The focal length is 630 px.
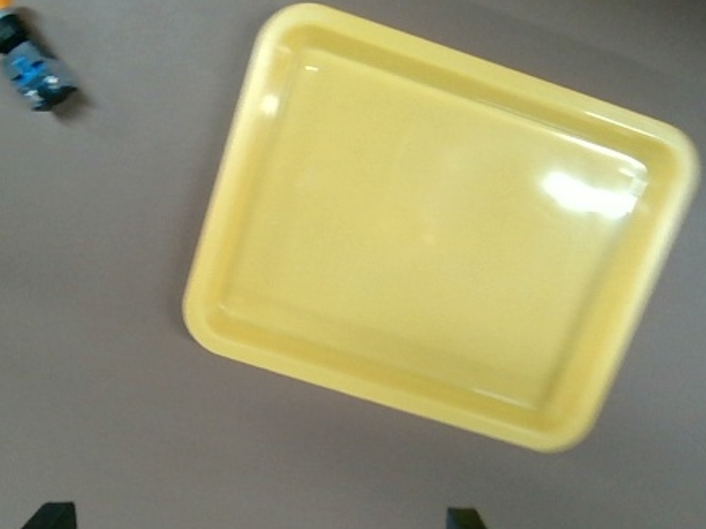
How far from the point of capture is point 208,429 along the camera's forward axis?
1.675ft

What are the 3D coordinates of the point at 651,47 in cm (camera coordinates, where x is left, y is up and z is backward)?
(-22.4, 16.3, -49.3)

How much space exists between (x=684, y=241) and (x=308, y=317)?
30.6cm

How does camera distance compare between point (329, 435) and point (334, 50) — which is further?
point (329, 435)

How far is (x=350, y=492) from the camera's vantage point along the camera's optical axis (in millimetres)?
527

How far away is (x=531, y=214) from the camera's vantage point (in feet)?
1.659

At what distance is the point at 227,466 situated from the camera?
20.32 inches

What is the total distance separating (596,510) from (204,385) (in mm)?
353

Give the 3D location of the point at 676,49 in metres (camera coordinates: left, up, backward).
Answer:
(-0.243, 0.162, -0.495)

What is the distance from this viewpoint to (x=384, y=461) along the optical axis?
1.723 feet

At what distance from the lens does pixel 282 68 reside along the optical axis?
468 mm

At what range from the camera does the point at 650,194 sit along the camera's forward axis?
503 mm

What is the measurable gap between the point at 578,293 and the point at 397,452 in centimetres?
19.7

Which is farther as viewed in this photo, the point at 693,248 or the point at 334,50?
the point at 693,248

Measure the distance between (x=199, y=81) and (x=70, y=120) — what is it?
0.342 ft

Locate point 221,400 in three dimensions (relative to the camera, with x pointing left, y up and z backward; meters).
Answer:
(0.109, -0.113, -0.507)

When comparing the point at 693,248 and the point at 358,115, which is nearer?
the point at 358,115

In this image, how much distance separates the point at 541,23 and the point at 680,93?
121 millimetres

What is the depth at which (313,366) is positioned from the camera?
49.4 centimetres

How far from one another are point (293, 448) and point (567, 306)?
254mm

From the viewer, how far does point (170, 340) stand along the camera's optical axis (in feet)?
1.632
